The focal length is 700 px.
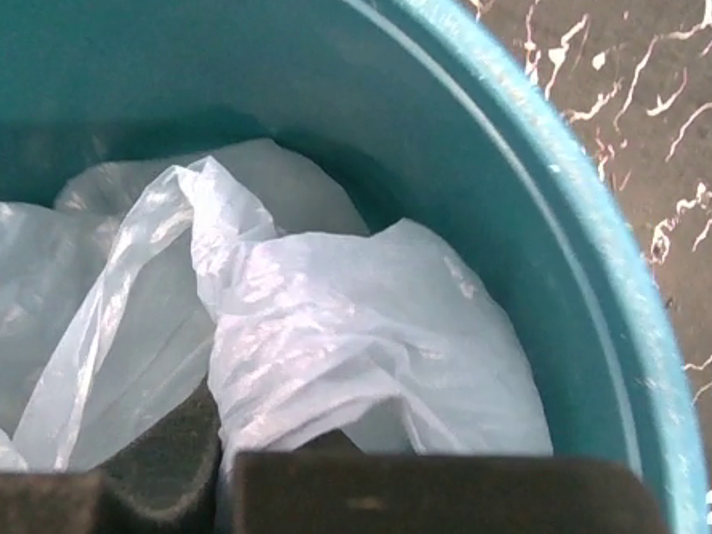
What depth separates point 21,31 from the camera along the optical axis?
161 mm

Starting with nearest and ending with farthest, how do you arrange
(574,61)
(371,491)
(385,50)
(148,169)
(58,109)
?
(371,491)
(385,50)
(58,109)
(148,169)
(574,61)

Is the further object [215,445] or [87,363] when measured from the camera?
[87,363]

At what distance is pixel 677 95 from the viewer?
37.2cm

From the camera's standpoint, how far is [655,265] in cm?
37.7

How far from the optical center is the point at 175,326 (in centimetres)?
15.5

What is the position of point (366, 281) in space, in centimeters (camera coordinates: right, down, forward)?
(0.2, 0.3, 13.1)

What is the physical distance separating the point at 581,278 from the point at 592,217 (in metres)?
0.011

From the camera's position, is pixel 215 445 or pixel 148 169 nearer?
pixel 215 445

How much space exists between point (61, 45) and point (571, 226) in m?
0.135

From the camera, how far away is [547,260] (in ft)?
0.386

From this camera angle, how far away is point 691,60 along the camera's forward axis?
371mm

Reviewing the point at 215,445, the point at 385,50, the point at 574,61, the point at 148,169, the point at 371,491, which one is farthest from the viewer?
the point at 574,61

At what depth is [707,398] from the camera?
381 millimetres

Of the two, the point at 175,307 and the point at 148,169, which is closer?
the point at 175,307

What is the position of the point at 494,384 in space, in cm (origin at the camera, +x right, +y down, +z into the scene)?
(2.5, 2.1, 12.9)

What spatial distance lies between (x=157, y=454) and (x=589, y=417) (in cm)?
7.4

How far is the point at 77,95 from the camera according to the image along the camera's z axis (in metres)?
0.200

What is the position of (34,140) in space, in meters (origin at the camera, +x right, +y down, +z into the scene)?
(-0.106, -0.042, 0.219)

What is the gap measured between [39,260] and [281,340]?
11.5cm

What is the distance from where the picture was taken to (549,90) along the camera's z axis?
0.373 m

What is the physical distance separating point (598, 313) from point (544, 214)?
1.7 centimetres

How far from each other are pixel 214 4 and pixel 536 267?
8.4cm
